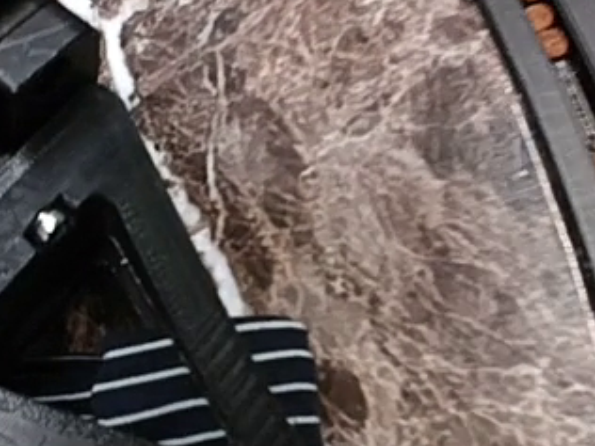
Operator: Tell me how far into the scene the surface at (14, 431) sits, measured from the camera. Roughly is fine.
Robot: 9 cm
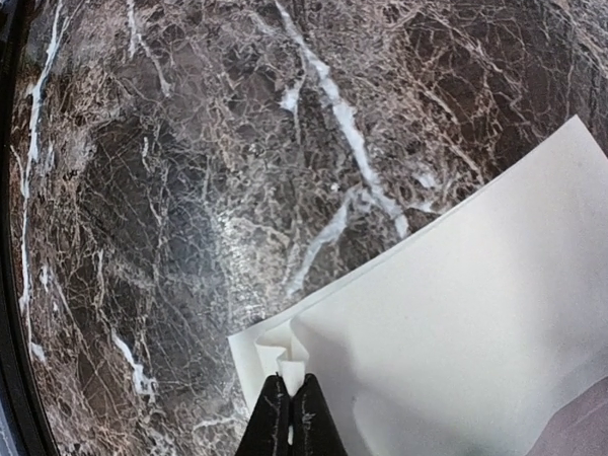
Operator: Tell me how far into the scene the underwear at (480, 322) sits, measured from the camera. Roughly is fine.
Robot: 9 cm
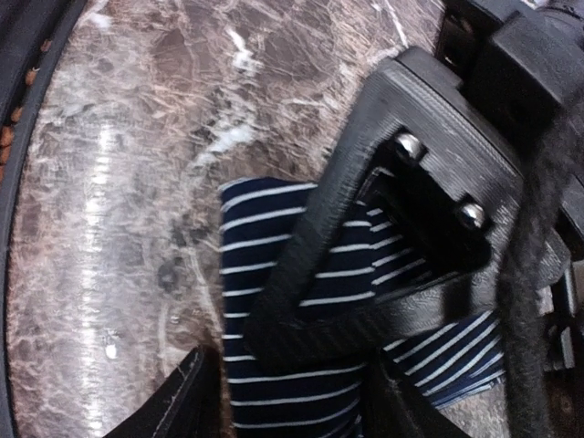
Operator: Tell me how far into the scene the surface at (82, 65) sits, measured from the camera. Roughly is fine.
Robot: 11 cm
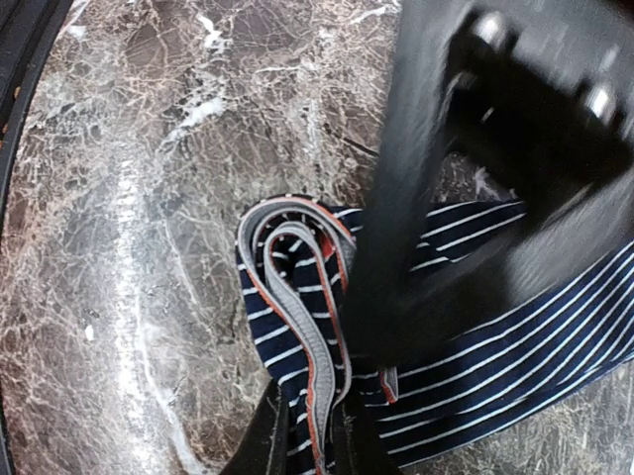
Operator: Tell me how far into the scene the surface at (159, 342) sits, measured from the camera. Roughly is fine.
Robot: 10 cm
